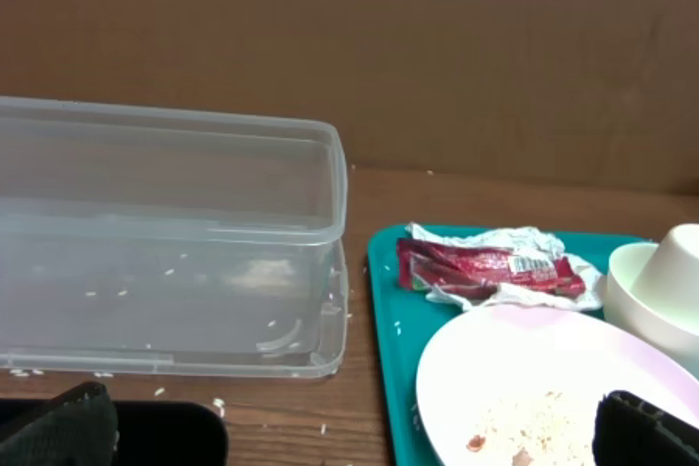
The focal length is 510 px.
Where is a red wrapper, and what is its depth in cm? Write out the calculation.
Position in the image: (465, 271)
Edges: (400, 264), (584, 284)
Apparent span = √((584 − 400)² + (284 − 264)²) = 185 px
Actual span ≈ 13.4 cm
Depth = focal length × actual span ÷ apparent span = 510 × 13.4 ÷ 185 = 36.9 cm
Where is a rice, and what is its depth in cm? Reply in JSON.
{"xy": [530, 449], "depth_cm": 27.6}
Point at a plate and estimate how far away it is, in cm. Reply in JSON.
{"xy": [508, 350], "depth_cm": 33.8}
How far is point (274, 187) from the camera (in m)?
0.442
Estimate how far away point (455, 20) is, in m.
0.536
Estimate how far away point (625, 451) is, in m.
0.086
